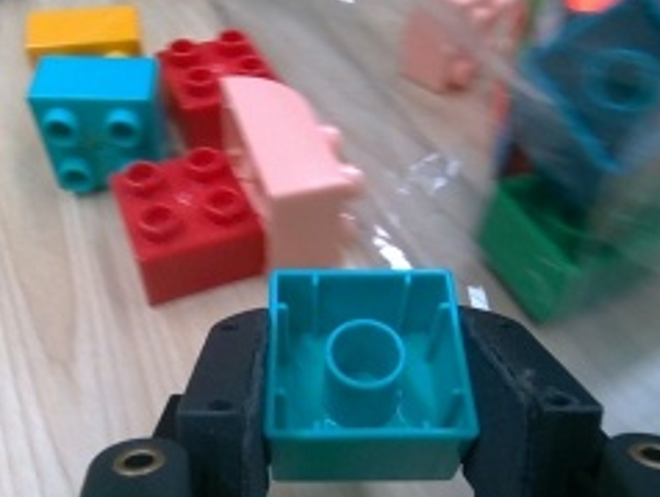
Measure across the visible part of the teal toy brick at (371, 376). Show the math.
True span ≈ 3.2 cm
Endpoints: (371, 273), (371, 478)
Span in pixels = 478 - 273 = 205 px
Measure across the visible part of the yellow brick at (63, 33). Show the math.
True span ≈ 3.0 cm
Endpoints: (25, 37), (136, 28)
Span in pixels = √((136 - 25)² + (37 - 28)²) = 111 px
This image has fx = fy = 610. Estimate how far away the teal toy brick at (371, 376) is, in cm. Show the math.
Depth = focal length · true span / span in pixels = 610 · 3.2 / 205 = 9.5 cm
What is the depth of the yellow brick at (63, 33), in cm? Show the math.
Depth = focal length · true span / span in pixels = 610 · 3.0 / 111 = 16.5 cm
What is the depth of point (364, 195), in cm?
18.2
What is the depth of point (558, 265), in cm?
14.3
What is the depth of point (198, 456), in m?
0.070
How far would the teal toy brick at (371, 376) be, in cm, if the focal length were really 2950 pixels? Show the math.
Depth = focal length · true span / span in pixels = 2950 · 3.2 / 205 = 46.0 cm
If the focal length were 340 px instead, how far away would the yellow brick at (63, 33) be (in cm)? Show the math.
Depth = focal length · true span / span in pixels = 340 · 3.0 / 111 = 9.2 cm
